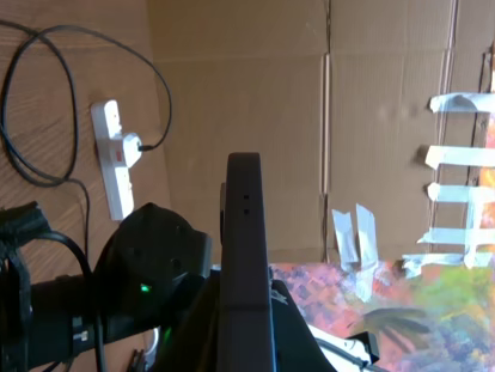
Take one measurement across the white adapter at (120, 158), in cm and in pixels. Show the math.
Actual size ≈ 6.7 cm
Edge pixels: (99, 163), (140, 155)
Size in pixels = √((140 - 99)² + (163 - 155)²) = 42 px
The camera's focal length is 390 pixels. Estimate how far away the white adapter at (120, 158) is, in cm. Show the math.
Distance from the camera = focal length × actual size / size in pixels = 390 × 6.7 / 42 = 62.2 cm
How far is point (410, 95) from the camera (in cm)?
101.2
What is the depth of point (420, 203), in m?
1.105
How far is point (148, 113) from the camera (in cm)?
93.7
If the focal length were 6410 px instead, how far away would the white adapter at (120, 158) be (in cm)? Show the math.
Distance from the camera = focal length × actual size / size in pixels = 6410 × 6.7 / 42 = 1022.5 cm
